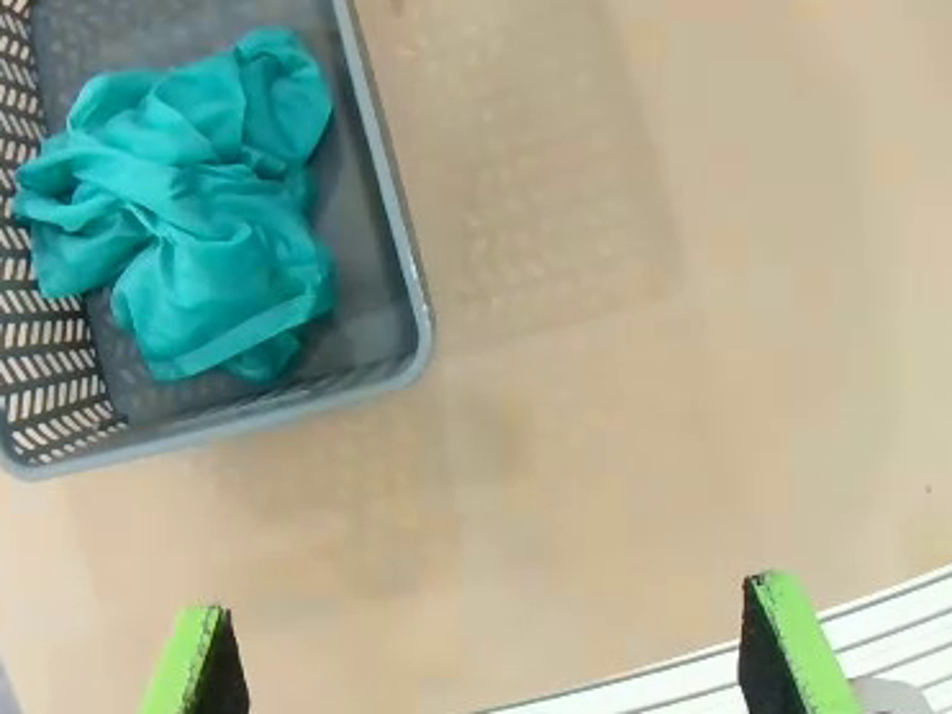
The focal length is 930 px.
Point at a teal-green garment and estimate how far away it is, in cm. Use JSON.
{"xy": [183, 206], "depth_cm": 40.4}
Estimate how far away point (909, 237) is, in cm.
49.8
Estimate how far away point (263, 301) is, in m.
0.447
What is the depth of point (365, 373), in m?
0.466
